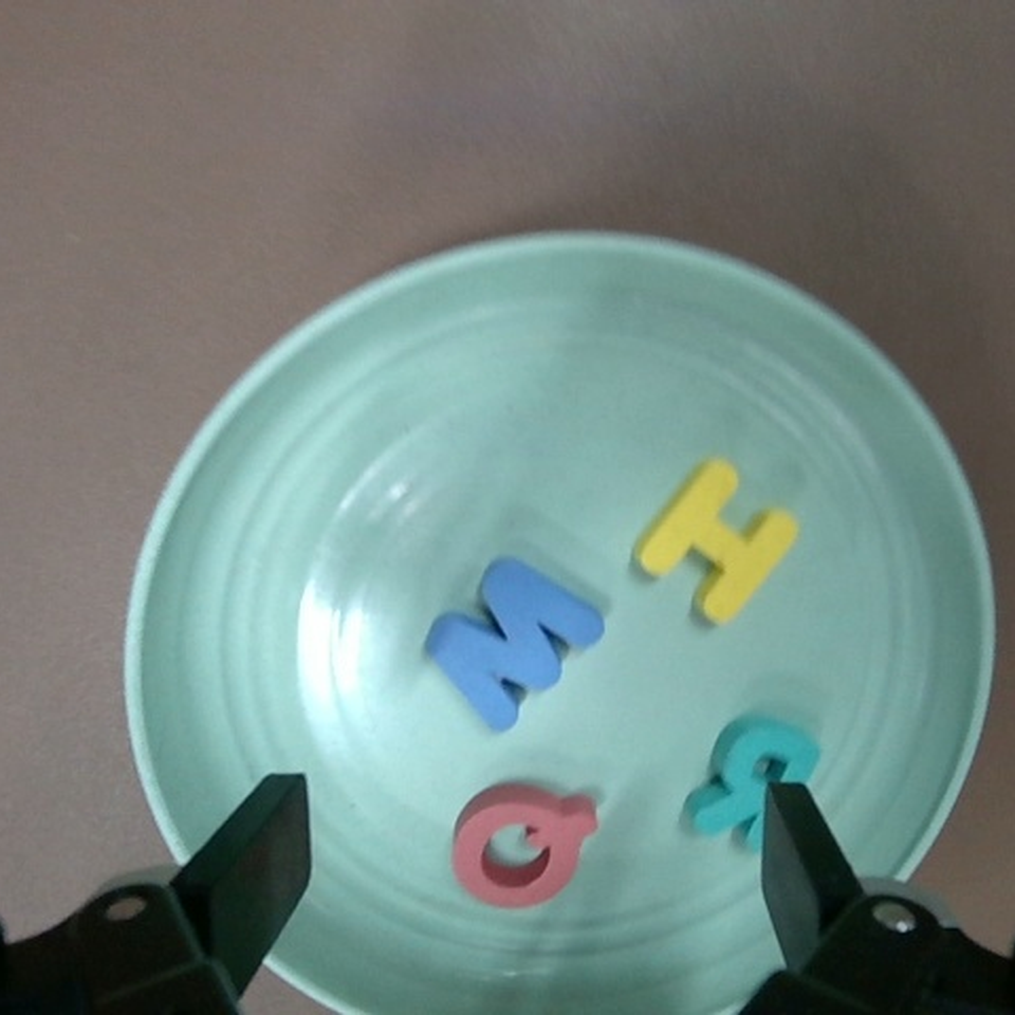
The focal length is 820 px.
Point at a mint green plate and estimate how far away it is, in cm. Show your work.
Position in the image: (510, 396)
Opposite edges: (130, 624), (992, 624)
Size in pixels = 992 - 130 = 862 px
Real size ~ 19.4 cm
Distance = focal length * real size / size in pixels = 820 * 19.4 / 862 = 18.5 cm
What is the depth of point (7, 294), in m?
0.180
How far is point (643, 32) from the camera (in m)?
0.185
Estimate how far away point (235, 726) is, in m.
0.194
